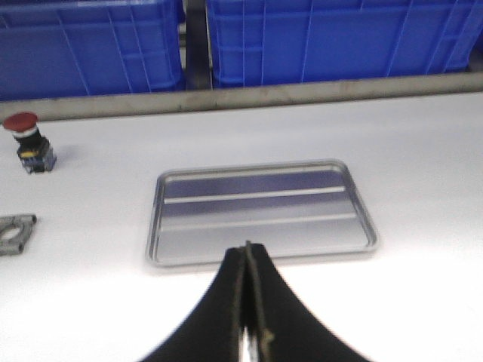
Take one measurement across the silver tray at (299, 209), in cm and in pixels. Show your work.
Real span ≈ 23.7 cm
Opposite edges: (151, 220), (363, 205)
Apparent span = √((363 − 151)² + (220 − 205)²) = 213 px
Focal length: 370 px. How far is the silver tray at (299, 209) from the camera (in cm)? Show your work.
Depth = focal length × real span / apparent span = 370 × 23.7 / 213 = 41.2 cm
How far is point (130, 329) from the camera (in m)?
0.324
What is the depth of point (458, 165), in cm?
47.5
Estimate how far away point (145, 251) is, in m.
0.377
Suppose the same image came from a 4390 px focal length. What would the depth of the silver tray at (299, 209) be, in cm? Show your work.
Depth = focal length × real span / apparent span = 4390 × 23.7 / 213 = 488.5 cm
